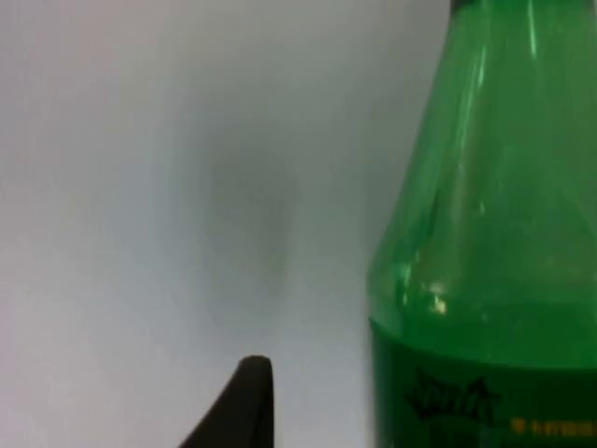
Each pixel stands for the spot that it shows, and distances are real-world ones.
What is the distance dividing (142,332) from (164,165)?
50mm

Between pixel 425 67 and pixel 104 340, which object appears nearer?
pixel 425 67

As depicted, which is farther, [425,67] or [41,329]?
[41,329]

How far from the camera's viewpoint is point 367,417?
0.538 ft

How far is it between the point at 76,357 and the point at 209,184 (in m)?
0.07

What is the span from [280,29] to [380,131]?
1.48 inches

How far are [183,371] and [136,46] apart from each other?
0.306ft

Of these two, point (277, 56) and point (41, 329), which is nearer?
point (277, 56)

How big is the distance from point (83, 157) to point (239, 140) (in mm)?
45

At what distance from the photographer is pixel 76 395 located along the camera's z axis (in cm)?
17.4

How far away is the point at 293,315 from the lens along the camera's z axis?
162 mm

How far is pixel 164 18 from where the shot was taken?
0.505 ft

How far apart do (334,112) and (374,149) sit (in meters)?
0.01

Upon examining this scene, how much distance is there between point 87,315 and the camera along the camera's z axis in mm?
170

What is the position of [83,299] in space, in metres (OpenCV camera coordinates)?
(-0.063, 0.017, 0.170)

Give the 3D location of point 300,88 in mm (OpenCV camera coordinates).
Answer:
(1, -41, 153)

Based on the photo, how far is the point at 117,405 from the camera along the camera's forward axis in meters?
0.17

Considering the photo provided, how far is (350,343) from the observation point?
162 millimetres

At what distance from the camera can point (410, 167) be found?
0.500 ft

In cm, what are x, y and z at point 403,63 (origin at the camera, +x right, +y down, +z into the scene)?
(2.7, -4.6, 14.8)

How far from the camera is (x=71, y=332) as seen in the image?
0.563 ft
